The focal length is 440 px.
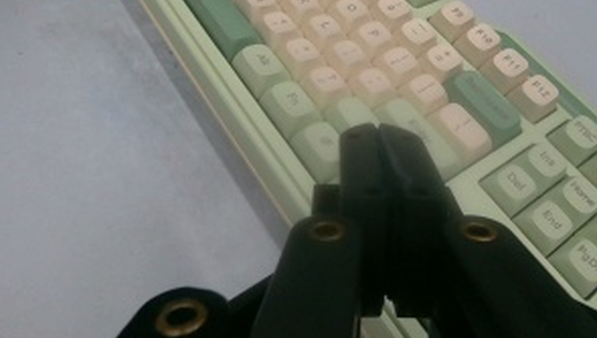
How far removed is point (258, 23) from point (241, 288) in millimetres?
115

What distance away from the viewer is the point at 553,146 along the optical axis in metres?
0.184

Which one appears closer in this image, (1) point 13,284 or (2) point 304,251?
(2) point 304,251

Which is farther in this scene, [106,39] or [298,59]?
[106,39]

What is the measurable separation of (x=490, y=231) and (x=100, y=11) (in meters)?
0.221

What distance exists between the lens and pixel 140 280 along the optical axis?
0.160m

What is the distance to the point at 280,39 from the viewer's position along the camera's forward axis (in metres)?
0.193

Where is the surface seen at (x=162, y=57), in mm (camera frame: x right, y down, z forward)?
(-64, -54, 215)

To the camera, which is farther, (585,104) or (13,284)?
(585,104)

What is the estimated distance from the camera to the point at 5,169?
0.574ft

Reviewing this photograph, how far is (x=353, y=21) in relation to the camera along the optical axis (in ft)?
0.675

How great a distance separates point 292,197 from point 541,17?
9.69 inches

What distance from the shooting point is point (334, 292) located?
61mm

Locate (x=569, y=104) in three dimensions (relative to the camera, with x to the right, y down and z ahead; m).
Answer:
(0.131, -0.031, 0.199)

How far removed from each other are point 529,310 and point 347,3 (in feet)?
0.609

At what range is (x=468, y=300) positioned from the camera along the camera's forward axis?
0.206 ft

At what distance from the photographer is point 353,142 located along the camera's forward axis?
0.109 meters

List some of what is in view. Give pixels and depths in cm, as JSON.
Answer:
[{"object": "green bottom-row keys", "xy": [318, 138], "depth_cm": 16.8}]
